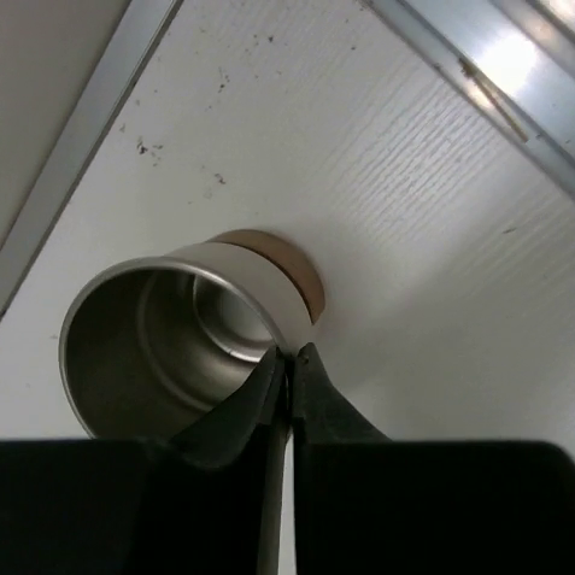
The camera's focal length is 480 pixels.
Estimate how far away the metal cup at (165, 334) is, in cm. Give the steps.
True size ≈ 10.7 cm
Edges: (70, 399), (296, 247)
Size in pixels = √((296 - 70)² + (399 - 247)²) = 272 px
Depth = focal length · true size / size in pixels = 480 · 10.7 / 272 = 18.9 cm
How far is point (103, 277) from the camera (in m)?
0.148
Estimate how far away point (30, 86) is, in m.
0.230
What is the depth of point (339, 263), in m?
0.210
